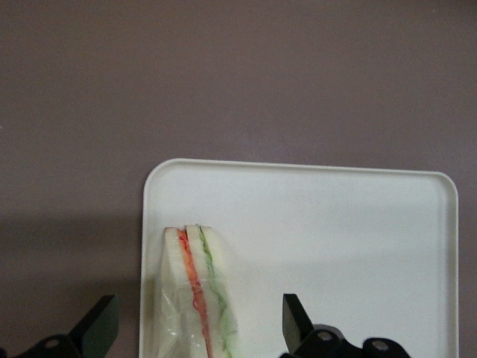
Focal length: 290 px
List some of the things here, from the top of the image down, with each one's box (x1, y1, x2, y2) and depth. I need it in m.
1. white plastic tray: [139, 160, 458, 358], 0.318 m
2. wrapped sandwich: [155, 225, 240, 358], 0.229 m

